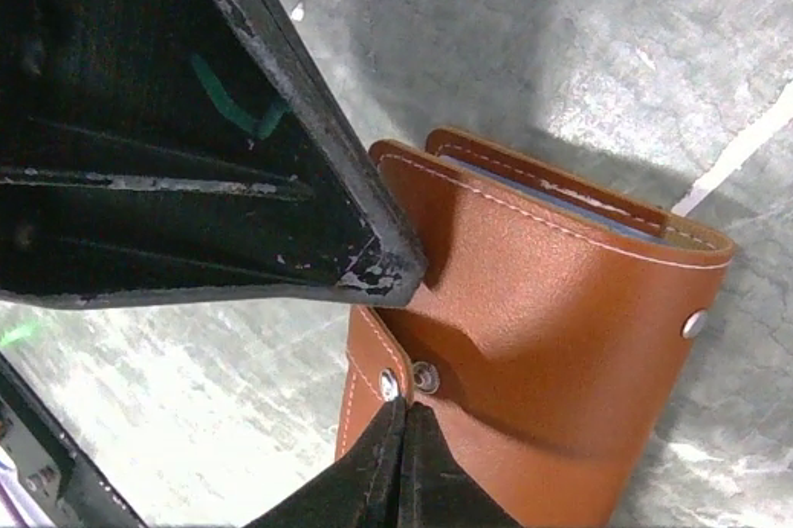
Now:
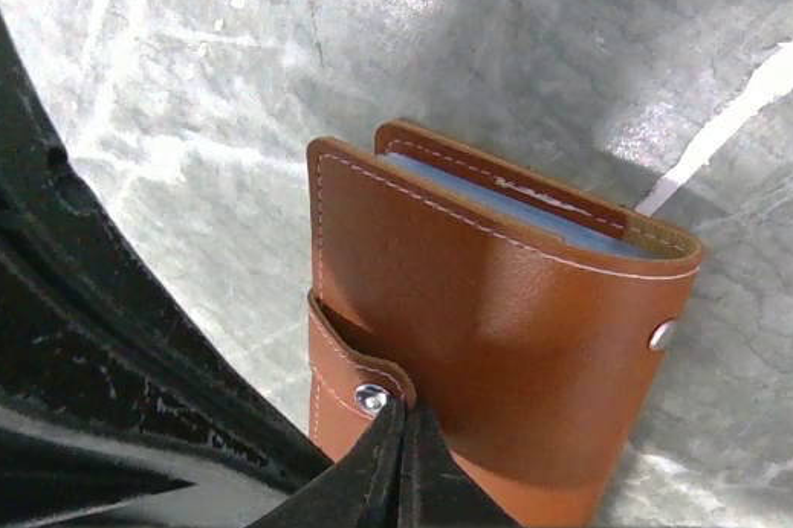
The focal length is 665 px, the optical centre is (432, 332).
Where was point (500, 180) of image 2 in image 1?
[545, 183]
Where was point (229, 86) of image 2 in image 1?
hidden
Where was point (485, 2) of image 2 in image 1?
[538, 20]
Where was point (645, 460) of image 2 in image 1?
[669, 448]
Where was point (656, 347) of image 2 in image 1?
[687, 334]
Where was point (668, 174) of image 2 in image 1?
[703, 178]
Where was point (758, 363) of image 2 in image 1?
[780, 353]
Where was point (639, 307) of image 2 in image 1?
[674, 294]
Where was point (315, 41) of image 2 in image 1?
[370, 53]
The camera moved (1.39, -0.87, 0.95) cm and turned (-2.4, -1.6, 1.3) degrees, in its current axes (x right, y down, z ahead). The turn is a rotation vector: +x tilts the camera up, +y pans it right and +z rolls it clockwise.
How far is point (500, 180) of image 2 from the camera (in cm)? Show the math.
Match in image 1: (545, 183)
Lens distortion: small
With the camera's turn undone = (545, 183) rotated by (2.4, 1.6, -1.3) degrees = (562, 150)
Disparity in x = 562 − 500 = 62 px
Pixels from centre = 562 − 432 = 130 px
Depth = (focal length × move right − pixels from centre × move ahead) / disparity = (665 × 1.39 − 130 × 0.95) / 62 = (924.35 − 123.5) / 62 = 800.85 / 62 = 12.9 cm
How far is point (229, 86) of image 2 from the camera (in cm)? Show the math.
Match in image 1: hidden, so can't triangulate
Depth ≈ 16.7 cm
